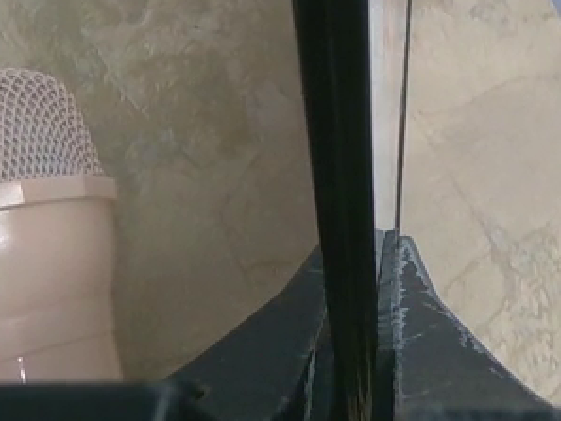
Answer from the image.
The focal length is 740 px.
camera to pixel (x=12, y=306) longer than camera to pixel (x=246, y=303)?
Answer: No
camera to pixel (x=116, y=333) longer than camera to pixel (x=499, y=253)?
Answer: No
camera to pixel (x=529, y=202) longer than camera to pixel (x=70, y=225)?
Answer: Yes
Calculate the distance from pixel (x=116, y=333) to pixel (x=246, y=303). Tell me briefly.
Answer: About 46 millimeters apart.
